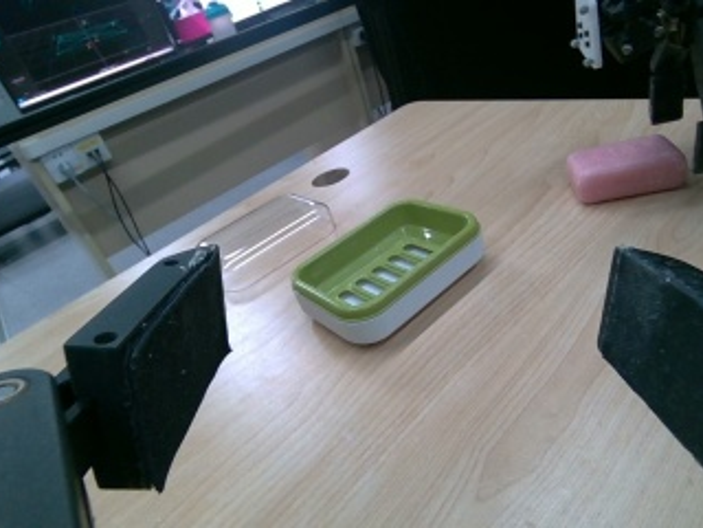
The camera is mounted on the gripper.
The real-world distance between the surface at (328,91) and the surface at (141,372) is approximately 1.87m.
The scene depth at the surface at (328,91) is 1.81m.
In camera coordinates, the surface at (240,51) has a depth of 1.59m.
